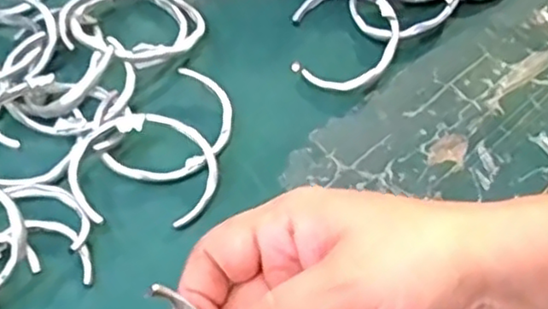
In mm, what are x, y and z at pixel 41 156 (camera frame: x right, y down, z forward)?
(-117, 1, 346)

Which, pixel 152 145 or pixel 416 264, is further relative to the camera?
pixel 152 145

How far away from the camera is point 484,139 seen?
0.324 metres

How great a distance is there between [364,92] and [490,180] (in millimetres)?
78

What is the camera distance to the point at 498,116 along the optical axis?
0.328 m

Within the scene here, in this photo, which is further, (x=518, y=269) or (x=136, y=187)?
(x=136, y=187)

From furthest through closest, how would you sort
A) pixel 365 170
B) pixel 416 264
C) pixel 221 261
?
pixel 365 170 → pixel 221 261 → pixel 416 264

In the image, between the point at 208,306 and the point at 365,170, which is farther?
the point at 365,170

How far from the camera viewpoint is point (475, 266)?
0.229 metres

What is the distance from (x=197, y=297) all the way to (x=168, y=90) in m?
0.142

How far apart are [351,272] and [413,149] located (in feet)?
0.401

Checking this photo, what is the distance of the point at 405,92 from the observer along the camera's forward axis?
342mm

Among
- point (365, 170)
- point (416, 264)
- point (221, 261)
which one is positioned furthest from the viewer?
point (365, 170)

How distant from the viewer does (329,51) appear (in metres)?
0.357

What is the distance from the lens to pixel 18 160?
345mm

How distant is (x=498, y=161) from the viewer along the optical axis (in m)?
0.320

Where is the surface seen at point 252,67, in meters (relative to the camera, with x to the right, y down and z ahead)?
(-0.011, -0.046, 0.358)

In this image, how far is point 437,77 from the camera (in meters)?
0.343

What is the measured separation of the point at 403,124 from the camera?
33.4cm

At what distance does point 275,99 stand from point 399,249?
14.6 cm

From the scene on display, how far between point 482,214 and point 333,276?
6.3 centimetres

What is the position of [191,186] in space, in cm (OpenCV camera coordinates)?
(-3.9, 1.6, 32.6)

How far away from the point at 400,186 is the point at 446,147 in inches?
1.25
